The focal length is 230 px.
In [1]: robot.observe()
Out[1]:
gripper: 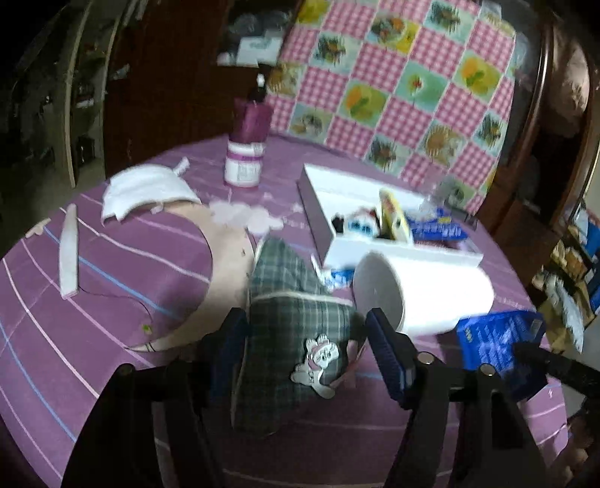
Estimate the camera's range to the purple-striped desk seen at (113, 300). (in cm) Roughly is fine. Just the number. 13
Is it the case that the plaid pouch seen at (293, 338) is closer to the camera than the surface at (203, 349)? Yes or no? No
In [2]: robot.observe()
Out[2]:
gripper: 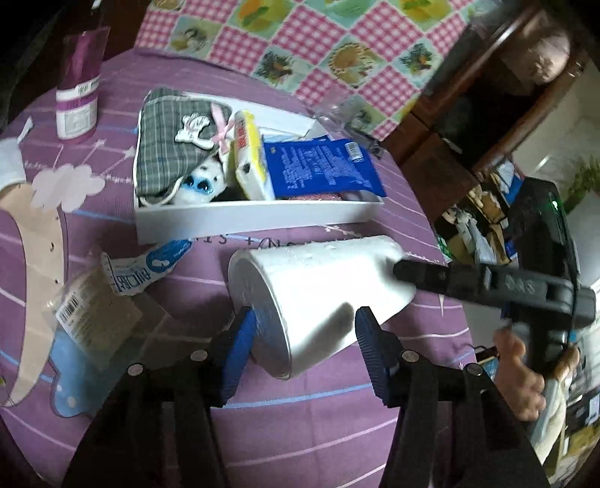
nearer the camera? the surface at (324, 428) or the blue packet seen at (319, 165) surface at (324, 428)
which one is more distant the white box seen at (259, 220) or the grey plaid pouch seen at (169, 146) white box
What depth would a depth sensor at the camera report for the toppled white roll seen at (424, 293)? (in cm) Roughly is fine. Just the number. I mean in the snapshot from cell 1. 15
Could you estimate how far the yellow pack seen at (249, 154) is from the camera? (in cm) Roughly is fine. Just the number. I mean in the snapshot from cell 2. 16
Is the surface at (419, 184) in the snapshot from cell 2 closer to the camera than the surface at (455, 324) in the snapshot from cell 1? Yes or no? No
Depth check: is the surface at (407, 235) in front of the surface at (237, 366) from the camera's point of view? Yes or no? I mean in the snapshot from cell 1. No
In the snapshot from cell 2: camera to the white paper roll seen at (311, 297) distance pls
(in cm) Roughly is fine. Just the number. 12
